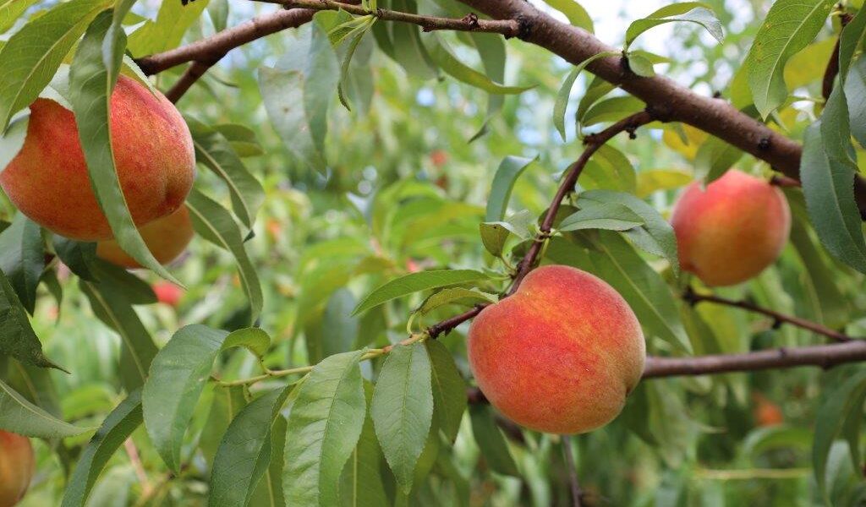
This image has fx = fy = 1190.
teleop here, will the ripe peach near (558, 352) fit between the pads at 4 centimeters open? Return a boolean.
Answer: false
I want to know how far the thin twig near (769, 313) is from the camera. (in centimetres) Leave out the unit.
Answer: 71.5
